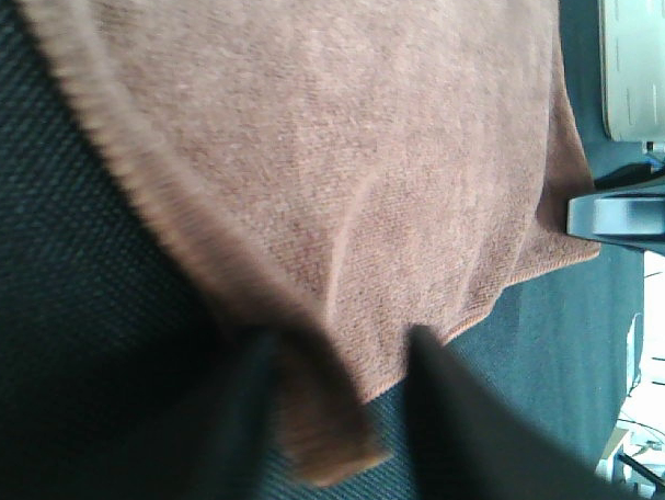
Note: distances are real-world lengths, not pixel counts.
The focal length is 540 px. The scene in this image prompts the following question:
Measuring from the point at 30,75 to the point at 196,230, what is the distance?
4.1cm

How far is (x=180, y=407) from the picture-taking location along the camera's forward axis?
0.09 m

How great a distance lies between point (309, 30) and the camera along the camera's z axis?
14.5 cm

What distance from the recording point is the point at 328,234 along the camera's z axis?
0.15 m

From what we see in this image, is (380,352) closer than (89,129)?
No

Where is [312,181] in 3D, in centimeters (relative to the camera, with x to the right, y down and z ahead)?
(-0.5, -1.9, 14.8)

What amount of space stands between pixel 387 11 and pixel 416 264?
0.09m

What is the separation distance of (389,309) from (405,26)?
0.10 meters

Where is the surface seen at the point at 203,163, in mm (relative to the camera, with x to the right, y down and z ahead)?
(-28, -19, 119)

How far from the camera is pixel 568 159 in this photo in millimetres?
349

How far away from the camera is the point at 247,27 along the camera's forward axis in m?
0.13

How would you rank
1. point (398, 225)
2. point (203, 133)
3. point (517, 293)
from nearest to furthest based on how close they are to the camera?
point (203, 133)
point (398, 225)
point (517, 293)

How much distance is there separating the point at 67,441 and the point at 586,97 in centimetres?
42.4

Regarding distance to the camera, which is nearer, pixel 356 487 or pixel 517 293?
pixel 356 487

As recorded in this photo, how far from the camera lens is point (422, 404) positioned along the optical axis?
0.12 meters

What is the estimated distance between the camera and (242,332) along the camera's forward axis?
11.2 cm

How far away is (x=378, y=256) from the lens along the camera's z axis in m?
0.18

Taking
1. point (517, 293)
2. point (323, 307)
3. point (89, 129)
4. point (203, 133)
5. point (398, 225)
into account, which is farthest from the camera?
point (517, 293)

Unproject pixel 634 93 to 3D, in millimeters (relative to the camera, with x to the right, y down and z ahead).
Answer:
(252, -130, 447)

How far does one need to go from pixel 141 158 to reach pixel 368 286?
8.8 cm

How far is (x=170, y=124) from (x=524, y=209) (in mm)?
226

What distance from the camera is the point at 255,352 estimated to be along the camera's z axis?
0.11 meters

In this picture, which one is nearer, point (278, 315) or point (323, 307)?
point (278, 315)
